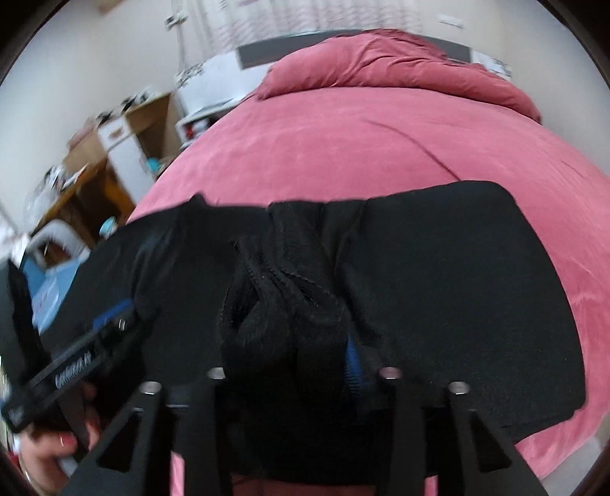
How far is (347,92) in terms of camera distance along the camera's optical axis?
0.727m

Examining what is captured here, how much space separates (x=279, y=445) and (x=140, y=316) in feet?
0.558

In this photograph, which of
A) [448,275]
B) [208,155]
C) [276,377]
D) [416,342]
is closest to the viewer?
[276,377]

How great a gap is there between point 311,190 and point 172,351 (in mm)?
233

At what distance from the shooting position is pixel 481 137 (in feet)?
1.159

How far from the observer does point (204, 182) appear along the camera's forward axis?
0.367 metres

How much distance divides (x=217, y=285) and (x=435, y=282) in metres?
0.177

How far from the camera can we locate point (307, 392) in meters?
0.093

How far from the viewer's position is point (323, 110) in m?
0.548

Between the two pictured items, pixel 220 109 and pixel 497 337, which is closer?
pixel 497 337

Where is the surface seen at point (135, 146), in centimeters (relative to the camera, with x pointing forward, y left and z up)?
(114.8, 115.0, 82.0)

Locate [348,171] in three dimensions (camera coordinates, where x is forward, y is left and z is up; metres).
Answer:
(0.295, -0.061, 0.128)

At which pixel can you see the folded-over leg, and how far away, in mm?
(458, 286), 141 mm

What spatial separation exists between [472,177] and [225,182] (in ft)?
1.246

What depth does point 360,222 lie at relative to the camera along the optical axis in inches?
8.40

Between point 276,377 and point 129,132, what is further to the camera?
point 129,132

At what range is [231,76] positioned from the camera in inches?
52.25

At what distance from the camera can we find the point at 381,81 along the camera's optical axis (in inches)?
31.14
